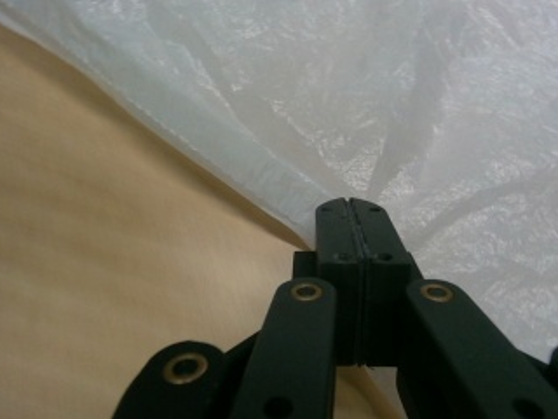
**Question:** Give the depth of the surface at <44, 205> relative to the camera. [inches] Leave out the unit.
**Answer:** 4.9

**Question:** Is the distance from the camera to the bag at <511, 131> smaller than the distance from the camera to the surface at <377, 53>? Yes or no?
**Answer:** yes

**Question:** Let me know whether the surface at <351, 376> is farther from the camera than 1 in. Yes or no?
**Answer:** yes

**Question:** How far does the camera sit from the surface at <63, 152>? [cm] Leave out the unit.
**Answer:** 13.3

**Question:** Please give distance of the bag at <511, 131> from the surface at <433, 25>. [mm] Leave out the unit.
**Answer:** 66

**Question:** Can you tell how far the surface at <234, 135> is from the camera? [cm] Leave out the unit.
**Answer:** 12.0

